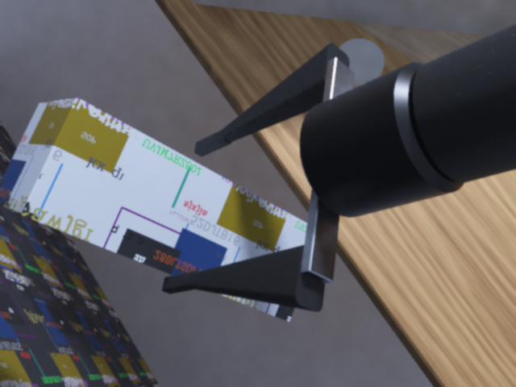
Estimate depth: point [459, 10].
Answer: 524 millimetres
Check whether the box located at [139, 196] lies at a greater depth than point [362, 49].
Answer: no
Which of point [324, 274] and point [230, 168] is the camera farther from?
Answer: point [230, 168]
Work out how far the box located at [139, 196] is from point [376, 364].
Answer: 976 millimetres
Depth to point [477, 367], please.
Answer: 473 millimetres
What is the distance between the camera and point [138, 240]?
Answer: 338 millimetres
